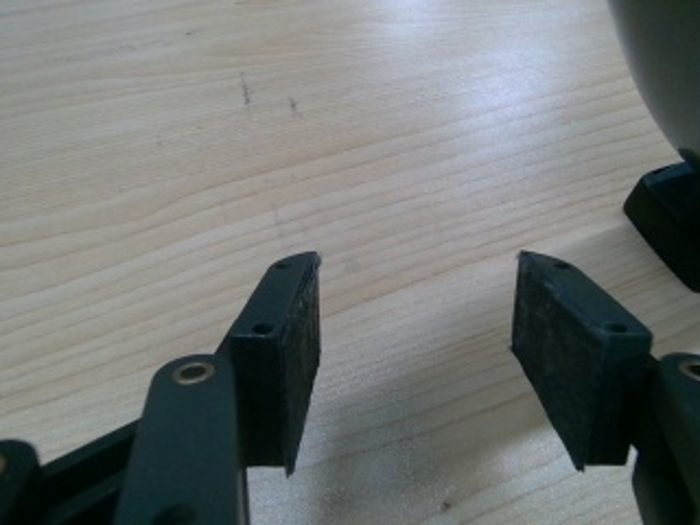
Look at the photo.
Input: The surface at [357, 130] is how far from the camera?
Output: 216 mm
Input: camera to the surface at [600, 261] distance pls
Output: 163 mm
Input: Distance of the surface at [60, 64] from the lens?
Output: 268 mm
Input: Is it the case that the surface at [692, 112] is closer to the camera than the surface at [366, 53]? Answer yes or no.
Output: yes
